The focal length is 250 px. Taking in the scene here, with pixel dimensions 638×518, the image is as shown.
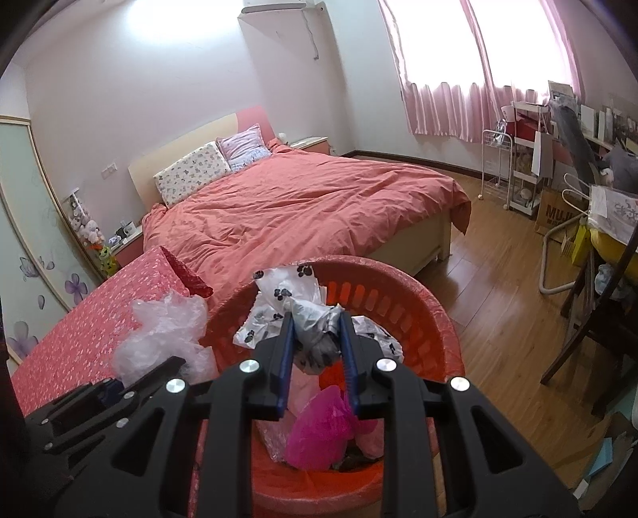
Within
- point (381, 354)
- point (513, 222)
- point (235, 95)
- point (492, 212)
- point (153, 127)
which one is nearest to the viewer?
point (381, 354)

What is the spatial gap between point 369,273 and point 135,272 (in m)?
0.467

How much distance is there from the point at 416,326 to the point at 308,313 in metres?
0.165

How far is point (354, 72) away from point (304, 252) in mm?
2652

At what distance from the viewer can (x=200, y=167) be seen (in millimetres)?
1881

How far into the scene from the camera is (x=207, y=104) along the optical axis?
185.8 cm

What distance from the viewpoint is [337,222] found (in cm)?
79.1

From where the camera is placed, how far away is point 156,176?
173.8 cm

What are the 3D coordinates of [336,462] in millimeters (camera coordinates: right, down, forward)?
(23, 246, 225)

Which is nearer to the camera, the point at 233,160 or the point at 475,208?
the point at 475,208

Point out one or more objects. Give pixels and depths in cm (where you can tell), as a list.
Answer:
- pink bag (319,431): 20.7 cm
- salmon quilt (302,207): 101.6 cm
- basket (438,314): 19.2 cm
- dark chair (598,319)

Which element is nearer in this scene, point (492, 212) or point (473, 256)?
point (473, 256)

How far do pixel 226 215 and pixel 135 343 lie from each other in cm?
120.0

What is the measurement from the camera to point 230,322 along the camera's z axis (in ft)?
0.933

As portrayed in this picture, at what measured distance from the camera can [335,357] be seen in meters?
0.104

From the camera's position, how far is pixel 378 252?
838 millimetres

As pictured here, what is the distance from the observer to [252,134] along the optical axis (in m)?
2.103

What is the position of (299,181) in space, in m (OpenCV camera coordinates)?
(-0.103, -0.446, 1.322)
